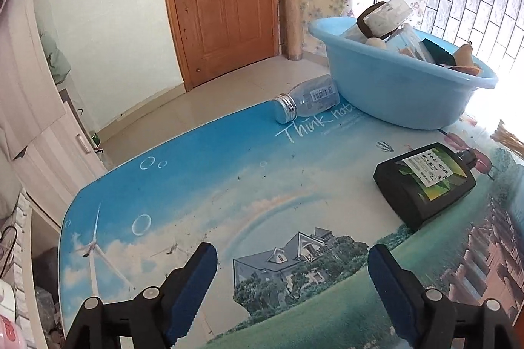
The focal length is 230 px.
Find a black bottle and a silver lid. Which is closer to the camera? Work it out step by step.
Black bottle: at (423, 181), depth ~ 16.0 cm
Silver lid: at (286, 114), depth ~ 23.4 cm
Depths: 16.0 < 23.4
Answer: black bottle
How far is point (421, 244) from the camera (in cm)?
15.0
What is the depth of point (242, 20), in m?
1.358
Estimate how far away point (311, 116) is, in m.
0.254
